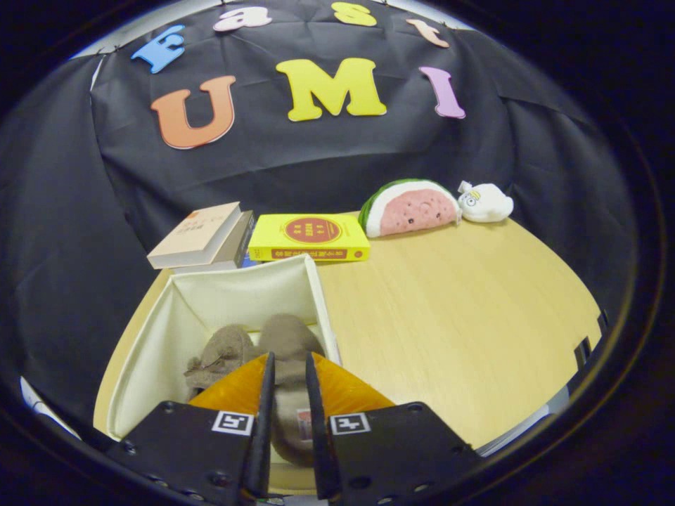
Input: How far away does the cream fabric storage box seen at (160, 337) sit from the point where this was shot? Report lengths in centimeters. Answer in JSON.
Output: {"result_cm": 18.4}
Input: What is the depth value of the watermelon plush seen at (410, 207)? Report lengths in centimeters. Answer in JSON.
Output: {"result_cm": 54.1}
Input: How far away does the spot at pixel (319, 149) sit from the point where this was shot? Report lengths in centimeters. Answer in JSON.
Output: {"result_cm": 71.8}
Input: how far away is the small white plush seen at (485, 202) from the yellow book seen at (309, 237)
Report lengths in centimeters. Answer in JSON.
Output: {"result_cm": 53.7}
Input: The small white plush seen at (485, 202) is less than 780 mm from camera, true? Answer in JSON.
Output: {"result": true}
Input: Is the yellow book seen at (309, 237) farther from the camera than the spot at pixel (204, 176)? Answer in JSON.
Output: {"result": false}
